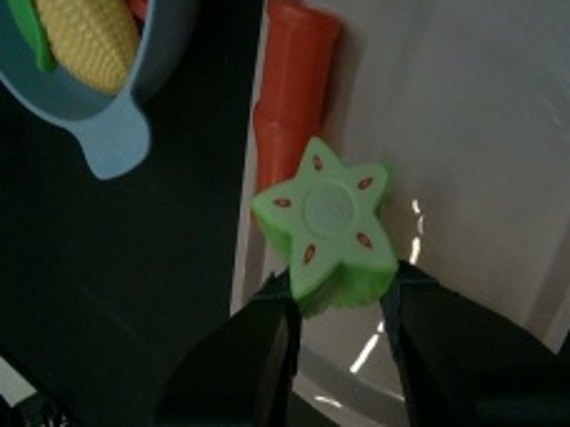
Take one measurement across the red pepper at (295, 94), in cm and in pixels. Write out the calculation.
Physical size ~ 2.7 cm
Edges: (261, 90), (325, 98)
Apparent size = sqrt((325 - 261)**2 + (98 - 90)**2) = 64 px
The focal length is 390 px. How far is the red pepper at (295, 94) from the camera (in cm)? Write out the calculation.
Depth = focal length * physical size / apparent size = 390 * 2.7 / 64 = 16.5 cm
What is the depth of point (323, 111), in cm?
17.7
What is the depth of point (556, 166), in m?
0.147
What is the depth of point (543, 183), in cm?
15.0
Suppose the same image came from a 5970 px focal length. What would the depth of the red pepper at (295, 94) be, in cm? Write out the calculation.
Depth = focal length * physical size / apparent size = 5970 * 2.7 / 64 = 251.9 cm
